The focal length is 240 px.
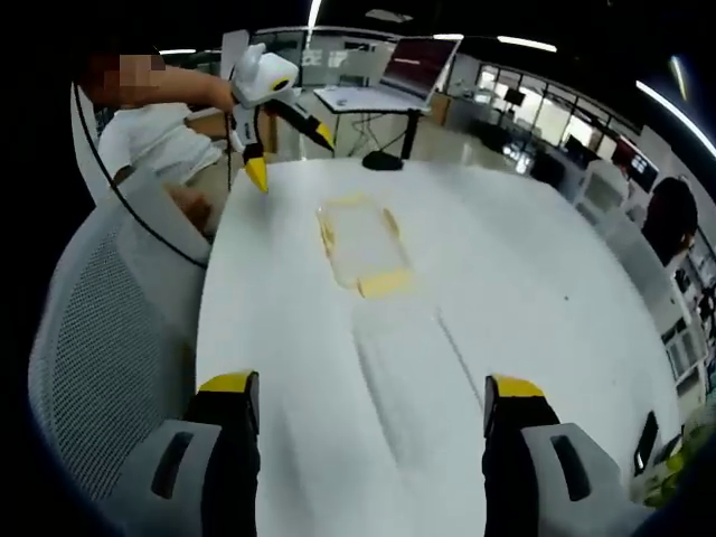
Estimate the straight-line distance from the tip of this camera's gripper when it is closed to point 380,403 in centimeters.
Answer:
10.7

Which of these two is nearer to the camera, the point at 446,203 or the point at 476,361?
the point at 476,361

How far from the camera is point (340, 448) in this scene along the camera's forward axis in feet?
0.57

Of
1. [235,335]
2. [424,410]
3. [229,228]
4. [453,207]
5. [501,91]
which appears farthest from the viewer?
[501,91]

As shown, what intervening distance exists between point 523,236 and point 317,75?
5989mm

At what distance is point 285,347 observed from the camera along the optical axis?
231mm

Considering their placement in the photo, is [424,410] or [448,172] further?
[448,172]

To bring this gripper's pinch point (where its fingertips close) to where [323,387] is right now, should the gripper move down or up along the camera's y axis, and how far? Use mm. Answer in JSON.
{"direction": "down", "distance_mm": 57}

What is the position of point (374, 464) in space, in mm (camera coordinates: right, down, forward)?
(6, 176, 164)

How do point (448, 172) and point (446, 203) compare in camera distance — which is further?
point (448, 172)

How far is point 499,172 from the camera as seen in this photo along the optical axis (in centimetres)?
69.4

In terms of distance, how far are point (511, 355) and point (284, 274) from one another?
31.3 centimetres

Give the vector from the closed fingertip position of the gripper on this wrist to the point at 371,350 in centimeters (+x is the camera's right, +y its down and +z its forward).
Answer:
(-0.7, 2.8, 11.5)

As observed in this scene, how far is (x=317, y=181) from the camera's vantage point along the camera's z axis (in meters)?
0.46

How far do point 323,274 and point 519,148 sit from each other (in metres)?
5.28

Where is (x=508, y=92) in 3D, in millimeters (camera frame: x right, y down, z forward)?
(2702, -3465, 2948)

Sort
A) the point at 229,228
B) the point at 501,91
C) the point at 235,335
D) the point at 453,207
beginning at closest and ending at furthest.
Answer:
the point at 235,335 < the point at 229,228 < the point at 453,207 < the point at 501,91

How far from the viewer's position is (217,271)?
280mm

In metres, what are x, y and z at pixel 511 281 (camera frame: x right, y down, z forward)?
(0.236, 0.015, 0.338)

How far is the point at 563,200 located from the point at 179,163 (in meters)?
1.45

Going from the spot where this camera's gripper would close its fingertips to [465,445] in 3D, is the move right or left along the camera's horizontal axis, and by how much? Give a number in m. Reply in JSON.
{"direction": "right", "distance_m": 0.089}

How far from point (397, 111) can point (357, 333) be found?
545mm

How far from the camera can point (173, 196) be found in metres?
0.48

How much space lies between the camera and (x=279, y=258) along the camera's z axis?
0.31 meters

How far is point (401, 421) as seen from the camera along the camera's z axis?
196mm

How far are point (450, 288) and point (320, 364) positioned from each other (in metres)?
0.20

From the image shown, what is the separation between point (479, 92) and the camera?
368.2 cm
